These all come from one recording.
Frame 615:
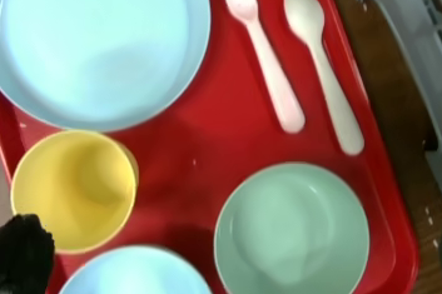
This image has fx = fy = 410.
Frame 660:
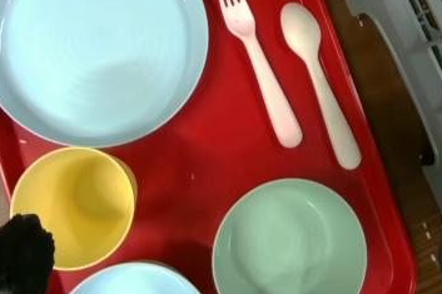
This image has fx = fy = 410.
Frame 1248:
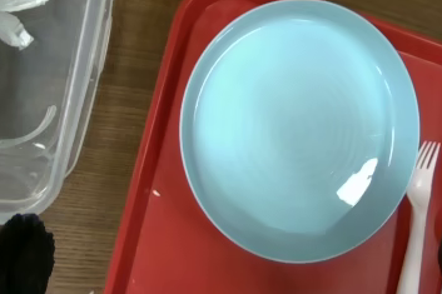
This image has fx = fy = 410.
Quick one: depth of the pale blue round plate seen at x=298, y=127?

11.9 in

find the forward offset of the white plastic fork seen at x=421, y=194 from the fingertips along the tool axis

7.4 in

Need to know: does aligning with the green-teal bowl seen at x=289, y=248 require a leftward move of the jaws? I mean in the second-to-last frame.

Nope

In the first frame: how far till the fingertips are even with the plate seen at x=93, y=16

10.4 in

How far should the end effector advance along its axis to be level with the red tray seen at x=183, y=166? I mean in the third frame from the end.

8.2 in

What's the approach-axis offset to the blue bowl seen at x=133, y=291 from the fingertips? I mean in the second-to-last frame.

6.0 in

